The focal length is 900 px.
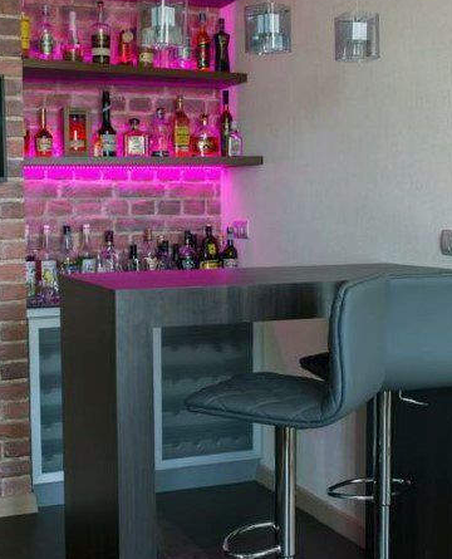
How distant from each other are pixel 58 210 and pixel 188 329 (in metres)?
0.84

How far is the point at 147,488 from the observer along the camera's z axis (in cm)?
229

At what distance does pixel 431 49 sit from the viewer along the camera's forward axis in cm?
291

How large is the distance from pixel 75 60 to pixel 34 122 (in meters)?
0.37

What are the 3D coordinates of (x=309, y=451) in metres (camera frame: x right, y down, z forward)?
(0.35, 0.71, 3.78)

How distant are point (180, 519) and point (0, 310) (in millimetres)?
1117

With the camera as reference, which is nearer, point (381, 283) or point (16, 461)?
point (381, 283)

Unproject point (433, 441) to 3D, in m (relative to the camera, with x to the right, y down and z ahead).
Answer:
(0.65, 0.51, 2.87)

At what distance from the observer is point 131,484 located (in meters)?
2.28

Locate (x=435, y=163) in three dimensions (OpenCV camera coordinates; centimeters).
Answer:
(67, -37, 291)

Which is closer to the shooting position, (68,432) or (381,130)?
(68,432)

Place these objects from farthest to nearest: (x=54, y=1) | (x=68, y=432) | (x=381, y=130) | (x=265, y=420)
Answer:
1. (x=54, y=1)
2. (x=381, y=130)
3. (x=68, y=432)
4. (x=265, y=420)

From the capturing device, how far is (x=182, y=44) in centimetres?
279

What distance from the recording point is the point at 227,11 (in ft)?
14.5

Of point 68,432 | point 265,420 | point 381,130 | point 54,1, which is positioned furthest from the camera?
point 54,1

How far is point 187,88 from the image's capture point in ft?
14.5

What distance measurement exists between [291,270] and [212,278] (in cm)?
41

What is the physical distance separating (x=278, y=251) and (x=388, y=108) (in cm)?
102

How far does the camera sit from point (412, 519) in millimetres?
2986

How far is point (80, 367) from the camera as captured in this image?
2529 mm

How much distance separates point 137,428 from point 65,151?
6.72 ft

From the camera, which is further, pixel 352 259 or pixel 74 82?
pixel 74 82

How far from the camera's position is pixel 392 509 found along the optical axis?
308 cm
